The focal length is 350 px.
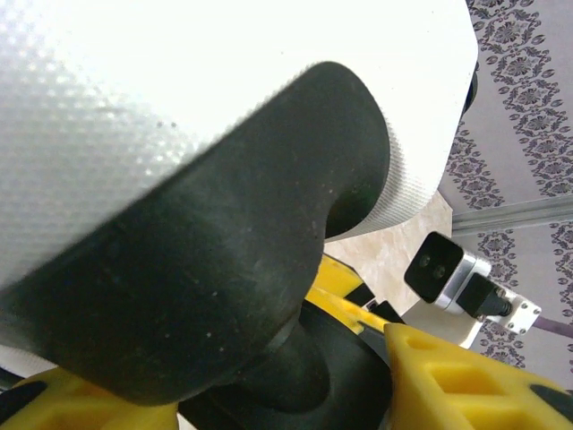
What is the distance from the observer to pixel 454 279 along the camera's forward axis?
0.208 meters

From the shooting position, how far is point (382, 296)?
503 millimetres

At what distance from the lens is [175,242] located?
0.135 feet

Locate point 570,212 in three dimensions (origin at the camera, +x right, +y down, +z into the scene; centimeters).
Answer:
(56.1, -1.0, 67.3)

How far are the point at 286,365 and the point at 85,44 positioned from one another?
0.177ft

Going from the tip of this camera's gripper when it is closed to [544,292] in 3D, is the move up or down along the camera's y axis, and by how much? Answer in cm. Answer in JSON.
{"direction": "down", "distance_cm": 10.3}

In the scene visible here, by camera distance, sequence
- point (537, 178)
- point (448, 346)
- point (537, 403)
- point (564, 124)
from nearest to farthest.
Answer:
point (537, 403), point (448, 346), point (564, 124), point (537, 178)

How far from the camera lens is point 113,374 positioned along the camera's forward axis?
45mm

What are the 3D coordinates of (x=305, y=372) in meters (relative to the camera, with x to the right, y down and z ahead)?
(0.005, 0.028, 0.065)

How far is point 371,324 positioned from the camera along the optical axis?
6.69 inches

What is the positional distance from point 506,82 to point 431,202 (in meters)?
0.253

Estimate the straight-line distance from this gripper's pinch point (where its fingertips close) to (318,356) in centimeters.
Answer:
2.6

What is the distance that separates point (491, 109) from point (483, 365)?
0.620m

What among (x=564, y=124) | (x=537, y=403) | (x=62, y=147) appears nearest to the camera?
(x=62, y=147)

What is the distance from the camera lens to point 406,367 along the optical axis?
6.9cm

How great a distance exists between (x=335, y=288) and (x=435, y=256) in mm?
69

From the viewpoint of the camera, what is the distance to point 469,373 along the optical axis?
7.0cm

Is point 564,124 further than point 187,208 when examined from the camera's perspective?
Yes

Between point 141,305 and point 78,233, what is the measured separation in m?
0.011

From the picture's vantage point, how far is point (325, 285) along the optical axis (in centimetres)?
24.0

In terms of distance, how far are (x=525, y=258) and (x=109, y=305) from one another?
0.829m

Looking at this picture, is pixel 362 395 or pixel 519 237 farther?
pixel 519 237

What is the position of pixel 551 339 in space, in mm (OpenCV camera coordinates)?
(462, 208, 593)

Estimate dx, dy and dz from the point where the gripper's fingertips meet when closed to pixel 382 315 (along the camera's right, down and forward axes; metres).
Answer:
(0.067, 0.031, 0.140)

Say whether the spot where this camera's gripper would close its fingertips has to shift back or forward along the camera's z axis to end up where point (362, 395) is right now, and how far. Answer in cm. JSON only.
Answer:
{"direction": "back", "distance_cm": 1.9}

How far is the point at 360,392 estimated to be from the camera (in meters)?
0.075

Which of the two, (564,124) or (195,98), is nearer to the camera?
(195,98)
